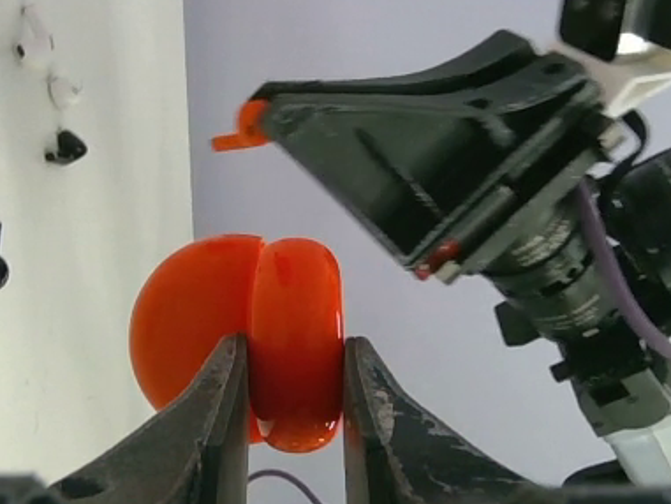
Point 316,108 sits 23.8 cm from the camera.
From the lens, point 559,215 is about 29.2 cm away.
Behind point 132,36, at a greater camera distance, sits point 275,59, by 28.9 cm.
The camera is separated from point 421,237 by 26.9 cm.
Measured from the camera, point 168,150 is 65.5 cm away.
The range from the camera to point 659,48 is 27.9 cm.
